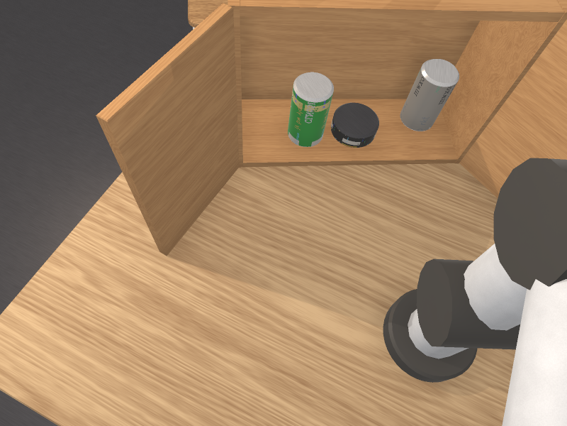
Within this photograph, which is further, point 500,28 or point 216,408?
point 500,28

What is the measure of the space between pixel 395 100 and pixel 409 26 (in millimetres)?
168

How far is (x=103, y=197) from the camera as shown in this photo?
693 mm

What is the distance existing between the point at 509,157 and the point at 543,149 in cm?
6.0

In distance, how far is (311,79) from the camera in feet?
2.203

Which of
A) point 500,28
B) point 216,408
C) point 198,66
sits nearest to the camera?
point 198,66

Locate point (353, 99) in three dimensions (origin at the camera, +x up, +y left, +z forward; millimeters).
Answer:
(225, -139, 825)

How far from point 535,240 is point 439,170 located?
1.615 ft

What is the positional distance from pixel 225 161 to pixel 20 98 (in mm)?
1823

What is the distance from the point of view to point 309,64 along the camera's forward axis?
741mm

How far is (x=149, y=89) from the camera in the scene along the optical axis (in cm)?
40.8

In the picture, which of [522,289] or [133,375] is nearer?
[522,289]

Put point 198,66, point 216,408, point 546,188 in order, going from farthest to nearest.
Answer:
1. point 216,408
2. point 198,66
3. point 546,188

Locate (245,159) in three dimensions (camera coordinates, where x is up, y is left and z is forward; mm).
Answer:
(95, 67, 735)

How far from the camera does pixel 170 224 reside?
0.601 meters

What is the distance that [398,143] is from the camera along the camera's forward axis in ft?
2.553

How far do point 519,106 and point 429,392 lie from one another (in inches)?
17.33

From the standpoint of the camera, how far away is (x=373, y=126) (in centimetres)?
74.8

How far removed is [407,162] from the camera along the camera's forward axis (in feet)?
2.516

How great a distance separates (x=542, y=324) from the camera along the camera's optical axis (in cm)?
27.8

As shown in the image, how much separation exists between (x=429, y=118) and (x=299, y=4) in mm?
385

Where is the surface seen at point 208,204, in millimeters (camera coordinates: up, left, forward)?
(15, 126, 696)

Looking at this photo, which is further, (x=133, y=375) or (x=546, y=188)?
(x=133, y=375)
